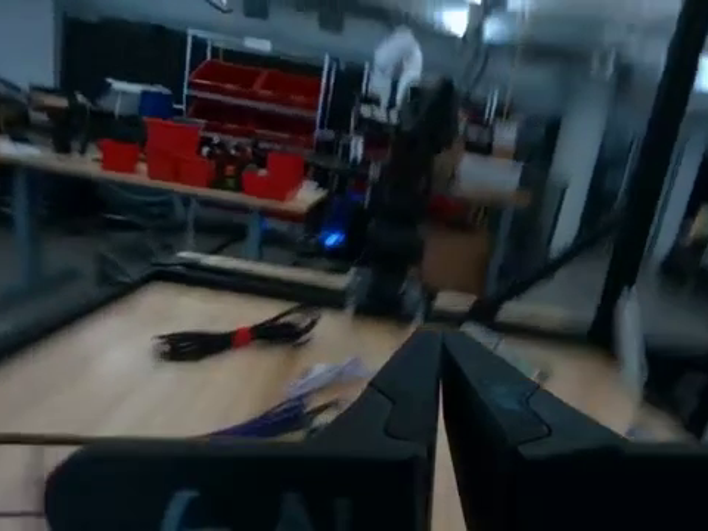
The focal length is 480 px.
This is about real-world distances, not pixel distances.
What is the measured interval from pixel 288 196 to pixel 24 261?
1.583m

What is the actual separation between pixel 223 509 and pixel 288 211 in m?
2.193

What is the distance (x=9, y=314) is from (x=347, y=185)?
2.161 meters

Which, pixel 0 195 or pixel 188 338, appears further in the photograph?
pixel 0 195

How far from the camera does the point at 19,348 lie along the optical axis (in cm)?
51.4

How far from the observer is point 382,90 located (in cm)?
222.8

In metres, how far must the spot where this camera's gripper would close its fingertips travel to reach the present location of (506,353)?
0.627

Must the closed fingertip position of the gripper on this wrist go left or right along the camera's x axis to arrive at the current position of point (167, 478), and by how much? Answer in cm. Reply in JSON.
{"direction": "left", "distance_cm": 3.4}

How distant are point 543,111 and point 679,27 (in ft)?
14.472

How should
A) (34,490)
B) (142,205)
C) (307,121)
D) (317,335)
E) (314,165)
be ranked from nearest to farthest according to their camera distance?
(34,490)
(317,335)
(314,165)
(142,205)
(307,121)

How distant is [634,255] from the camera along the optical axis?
2.306 ft

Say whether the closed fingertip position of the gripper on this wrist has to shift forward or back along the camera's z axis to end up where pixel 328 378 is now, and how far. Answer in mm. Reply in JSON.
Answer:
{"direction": "forward", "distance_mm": 423}

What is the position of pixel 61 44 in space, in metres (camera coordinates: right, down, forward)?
(-2.650, -2.010, 4.621)

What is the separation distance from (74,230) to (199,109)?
4.629ft

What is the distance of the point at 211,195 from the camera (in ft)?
7.235

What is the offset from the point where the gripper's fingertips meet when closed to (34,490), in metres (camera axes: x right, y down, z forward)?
(-0.238, 0.134, 0.237)

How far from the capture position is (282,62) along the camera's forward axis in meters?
4.593

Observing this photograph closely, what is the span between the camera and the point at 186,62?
460.8cm

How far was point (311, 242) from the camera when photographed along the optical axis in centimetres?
382.6

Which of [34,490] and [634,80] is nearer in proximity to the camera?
[34,490]

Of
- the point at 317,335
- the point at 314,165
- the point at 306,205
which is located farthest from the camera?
the point at 314,165

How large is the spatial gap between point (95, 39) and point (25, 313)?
320.0 centimetres

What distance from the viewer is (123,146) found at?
2.323 metres

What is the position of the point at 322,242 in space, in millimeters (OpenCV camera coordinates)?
(-237, -178, 3797)

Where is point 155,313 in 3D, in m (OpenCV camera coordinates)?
(-0.260, 0.064, 0.657)

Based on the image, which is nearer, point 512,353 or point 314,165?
point 512,353

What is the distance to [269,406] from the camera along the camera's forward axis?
48.0cm
